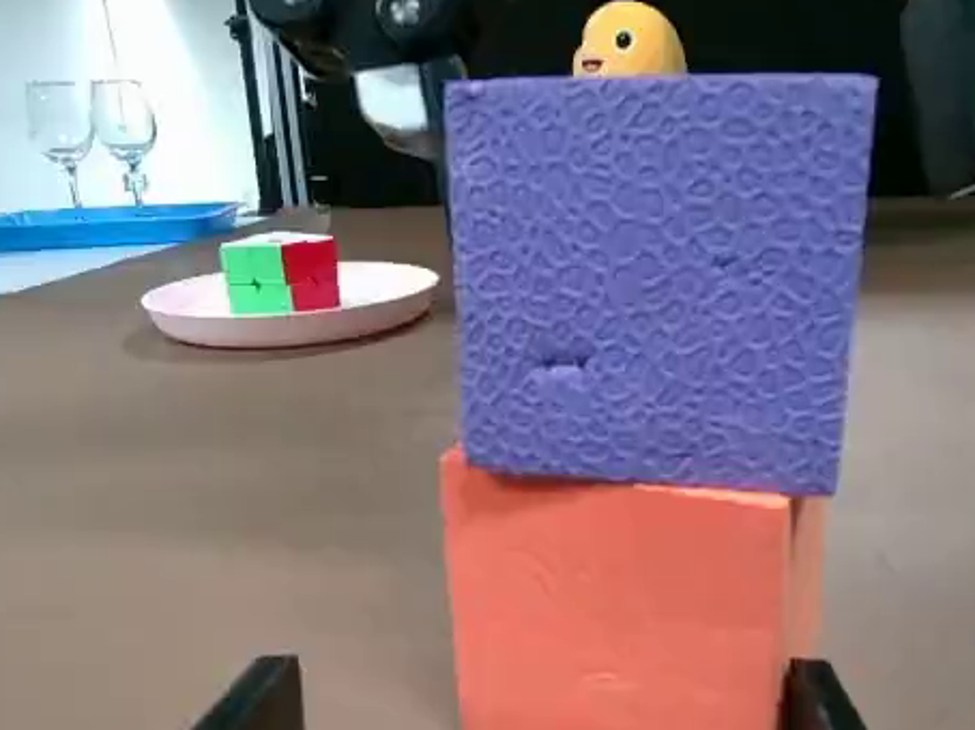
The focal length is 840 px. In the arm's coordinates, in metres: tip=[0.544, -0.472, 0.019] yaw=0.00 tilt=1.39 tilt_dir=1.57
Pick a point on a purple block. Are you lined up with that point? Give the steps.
Purple block: pixel (660, 228)
Spot straight below the gripper: (550, 670)
Error right in the picture ≈ 0.021 m
Error up in the picture ≈ -0.013 m (measured in the arm's xy plane; from this camera angle, the point appears above the landing spot)
Picture right, in the arm's axes = (cos(yaw), sin(yaw)) = (cos(0.00), sin(0.00)) = (1.000, 0.000)
Picture up, in the arm's axes = (-sin(yaw), cos(yaw)) = (0.000, 1.000)
Move = error right * picture right + error up * picture up = 0.021 * (1.000, 0.000) + (-0.013) * (0.000, 1.000) = (0.021, -0.013) m
Goal = tip + move = (0.544, -0.472) + (0.021, -0.013) = (0.565, -0.485) m
Length of the move = sqrt(0.021^2 + (-0.013)^2) = 0.025 m
Lined up (within 0.02 m)? 0.025 >= 0.02, so no
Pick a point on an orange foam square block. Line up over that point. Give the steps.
Orange foam square block: pixel (630, 619)
Spot straight below the gripper: (550, 670)
Error right in the picture ≈ 0.015 m
Error up in the picture ≈ -0.010 m (measured in the arm's xy plane; from this camera angle, the point appears above the landing spot)
Picture right, in the arm's axes = (cos(yaw), sin(yaw)) = (cos(0.00), sin(0.00)) = (1.000, 0.000)
Picture up, in the arm's axes = (-sin(yaw), cos(yaw)) = (0.000, 1.000)
Move = error right * picture right + error up * picture up = 0.015 * (1.000, 0.000) + (-0.010) * (0.000, 1.000) = (0.015, -0.010) m
Goal = tip + move = (0.544, -0.472) + (0.015, -0.010) = (0.559, -0.482) m
Length of the move = sqrt(0.015^2 + (-0.010)^2) = 0.018 m
Lined up before moving (within 0.02 m)? 0.018 < 0.02, so yes
